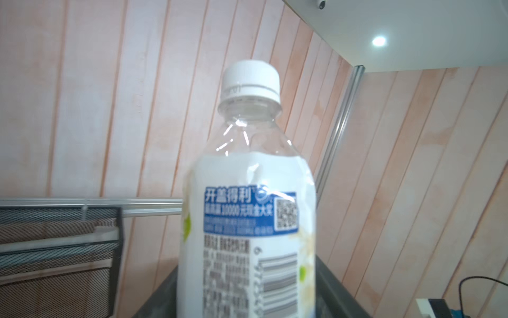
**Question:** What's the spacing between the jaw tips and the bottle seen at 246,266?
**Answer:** Approximately 0.038 metres.

